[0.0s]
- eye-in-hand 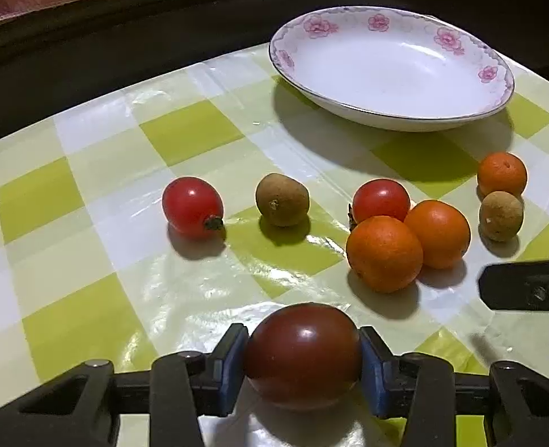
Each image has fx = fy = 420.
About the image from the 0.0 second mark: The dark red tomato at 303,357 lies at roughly 12cm from the camera.
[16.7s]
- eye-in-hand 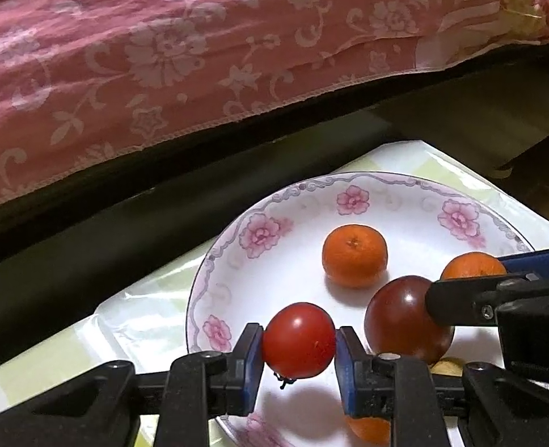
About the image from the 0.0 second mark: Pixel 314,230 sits 21cm from the camera.
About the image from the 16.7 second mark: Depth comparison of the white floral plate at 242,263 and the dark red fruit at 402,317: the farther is the white floral plate.
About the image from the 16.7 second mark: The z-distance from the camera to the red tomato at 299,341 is 14cm.
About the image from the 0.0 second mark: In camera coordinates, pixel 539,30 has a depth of 52cm.
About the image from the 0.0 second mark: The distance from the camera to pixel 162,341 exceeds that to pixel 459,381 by 8cm.
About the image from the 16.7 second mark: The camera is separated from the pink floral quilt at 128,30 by 19cm.
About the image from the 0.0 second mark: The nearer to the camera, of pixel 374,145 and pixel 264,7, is pixel 374,145.
